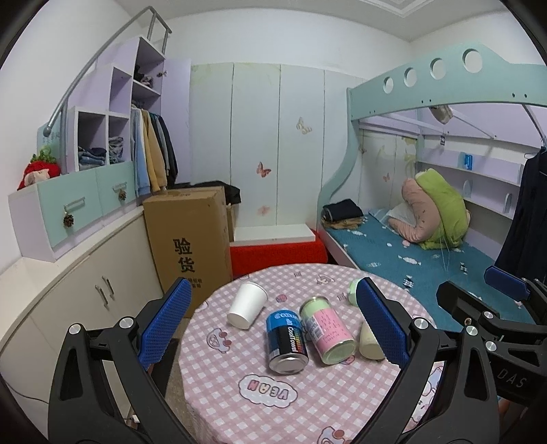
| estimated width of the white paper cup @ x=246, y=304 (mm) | 62 |
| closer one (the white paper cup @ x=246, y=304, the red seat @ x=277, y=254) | white paper cup |
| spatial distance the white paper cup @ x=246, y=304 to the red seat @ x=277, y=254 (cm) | 116 |
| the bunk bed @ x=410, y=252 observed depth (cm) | 124 |
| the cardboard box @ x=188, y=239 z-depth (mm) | 1087 |
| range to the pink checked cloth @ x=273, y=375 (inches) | 11 |
